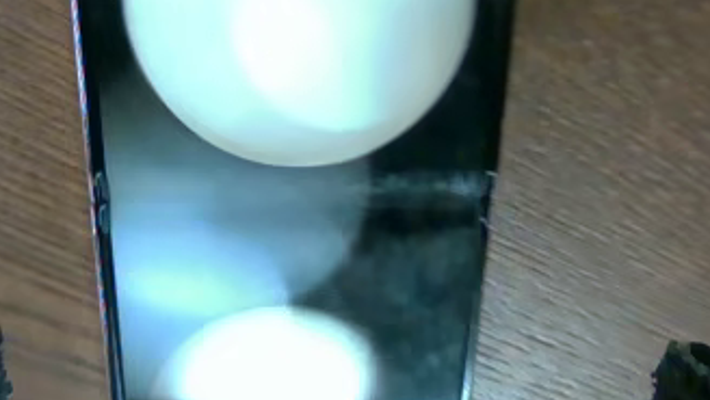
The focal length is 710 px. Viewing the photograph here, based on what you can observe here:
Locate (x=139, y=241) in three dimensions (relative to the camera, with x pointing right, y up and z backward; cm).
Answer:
(-3.9, -0.7, -12.7)

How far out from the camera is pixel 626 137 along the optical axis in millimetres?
139

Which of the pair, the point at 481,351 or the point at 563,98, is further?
the point at 481,351

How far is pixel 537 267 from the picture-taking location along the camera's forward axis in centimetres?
14.9

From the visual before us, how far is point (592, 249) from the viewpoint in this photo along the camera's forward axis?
0.488 ft

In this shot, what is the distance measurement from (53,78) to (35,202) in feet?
0.081

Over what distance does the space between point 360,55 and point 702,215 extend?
0.083 meters

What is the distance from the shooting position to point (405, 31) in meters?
0.115

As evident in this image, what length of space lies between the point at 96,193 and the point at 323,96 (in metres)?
0.044

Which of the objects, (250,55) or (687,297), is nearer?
(250,55)

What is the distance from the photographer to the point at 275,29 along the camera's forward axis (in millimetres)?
112

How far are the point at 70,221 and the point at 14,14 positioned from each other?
0.040 m

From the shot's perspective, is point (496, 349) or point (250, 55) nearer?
point (250, 55)

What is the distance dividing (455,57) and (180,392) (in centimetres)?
8.3

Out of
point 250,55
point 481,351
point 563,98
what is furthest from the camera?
point 481,351

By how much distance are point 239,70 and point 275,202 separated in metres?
0.025

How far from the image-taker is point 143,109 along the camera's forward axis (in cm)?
11.7

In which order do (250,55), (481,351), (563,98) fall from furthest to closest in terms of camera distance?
(481,351) → (563,98) → (250,55)

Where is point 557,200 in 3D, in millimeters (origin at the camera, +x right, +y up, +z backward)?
(41, 0, -143)

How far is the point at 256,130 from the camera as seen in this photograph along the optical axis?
0.391ft

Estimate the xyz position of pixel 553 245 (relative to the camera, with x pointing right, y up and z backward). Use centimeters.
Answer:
(4.1, -0.9, -14.7)

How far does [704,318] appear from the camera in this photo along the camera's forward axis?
0.522 feet

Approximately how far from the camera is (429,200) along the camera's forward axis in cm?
13.0
